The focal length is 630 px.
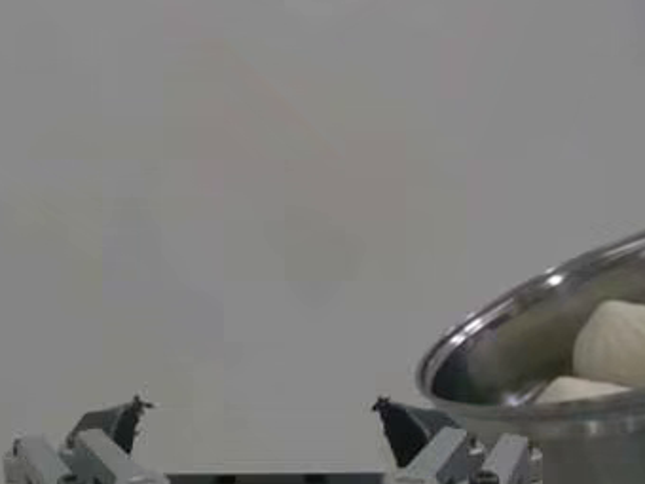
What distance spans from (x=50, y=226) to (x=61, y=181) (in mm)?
46

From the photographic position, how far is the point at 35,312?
1.856 ft

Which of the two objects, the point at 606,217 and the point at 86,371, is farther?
the point at 606,217

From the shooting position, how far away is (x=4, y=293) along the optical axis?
1.834ft

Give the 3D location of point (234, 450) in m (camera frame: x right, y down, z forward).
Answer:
(-0.089, 0.209, 0.611)

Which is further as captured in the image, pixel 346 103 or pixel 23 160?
pixel 346 103

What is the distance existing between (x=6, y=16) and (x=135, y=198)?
0.216 meters

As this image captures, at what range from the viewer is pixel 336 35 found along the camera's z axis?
0.652 metres

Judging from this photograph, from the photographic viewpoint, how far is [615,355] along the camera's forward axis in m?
0.426

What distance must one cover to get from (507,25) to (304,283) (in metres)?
0.343

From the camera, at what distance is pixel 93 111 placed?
590mm

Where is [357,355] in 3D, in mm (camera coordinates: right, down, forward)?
(33, 116, 644)

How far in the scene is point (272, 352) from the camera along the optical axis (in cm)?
62.4

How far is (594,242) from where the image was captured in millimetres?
706

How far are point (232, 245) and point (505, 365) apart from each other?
11.05 inches

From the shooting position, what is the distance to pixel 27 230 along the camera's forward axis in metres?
0.567

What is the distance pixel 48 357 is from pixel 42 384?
2.6 cm

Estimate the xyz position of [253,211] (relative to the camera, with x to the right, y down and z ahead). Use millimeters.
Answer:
(-71, -30, 624)

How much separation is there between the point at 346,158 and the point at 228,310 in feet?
0.637

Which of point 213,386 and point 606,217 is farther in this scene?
point 606,217

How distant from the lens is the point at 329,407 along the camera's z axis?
0.635m
